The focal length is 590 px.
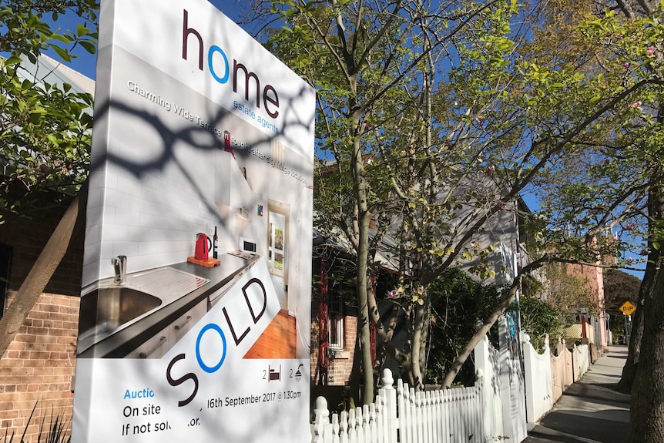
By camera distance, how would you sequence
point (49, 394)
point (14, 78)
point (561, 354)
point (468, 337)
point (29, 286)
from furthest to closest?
point (561, 354)
point (468, 337)
point (49, 394)
point (14, 78)
point (29, 286)

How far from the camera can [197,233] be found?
8.39 ft

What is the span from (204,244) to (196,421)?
749 millimetres

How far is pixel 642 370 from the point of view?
29.1 feet

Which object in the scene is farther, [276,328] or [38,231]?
[38,231]

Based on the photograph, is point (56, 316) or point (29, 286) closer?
point (29, 286)

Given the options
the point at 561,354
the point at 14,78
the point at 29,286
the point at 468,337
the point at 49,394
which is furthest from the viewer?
the point at 561,354

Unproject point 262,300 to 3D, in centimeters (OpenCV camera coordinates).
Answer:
(-36, 41, 304)

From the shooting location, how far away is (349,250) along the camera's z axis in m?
8.83

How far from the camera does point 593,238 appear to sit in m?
8.52

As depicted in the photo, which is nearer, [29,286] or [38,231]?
[29,286]

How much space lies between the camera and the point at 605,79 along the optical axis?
9.13 metres

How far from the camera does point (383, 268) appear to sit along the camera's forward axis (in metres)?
10.6

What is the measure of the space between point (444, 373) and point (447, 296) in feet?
4.95

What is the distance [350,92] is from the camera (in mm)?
6215

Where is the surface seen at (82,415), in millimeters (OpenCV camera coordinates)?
(-850, 660, 1998)

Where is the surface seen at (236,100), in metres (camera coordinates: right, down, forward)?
(-0.49, -0.62, 2.99)

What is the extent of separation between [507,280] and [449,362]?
6.00 feet

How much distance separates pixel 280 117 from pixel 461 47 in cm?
466

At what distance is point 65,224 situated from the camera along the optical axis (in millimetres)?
2762

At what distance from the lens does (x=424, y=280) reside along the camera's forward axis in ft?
24.5

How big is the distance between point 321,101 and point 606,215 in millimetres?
4517

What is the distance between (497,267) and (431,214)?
3.59m
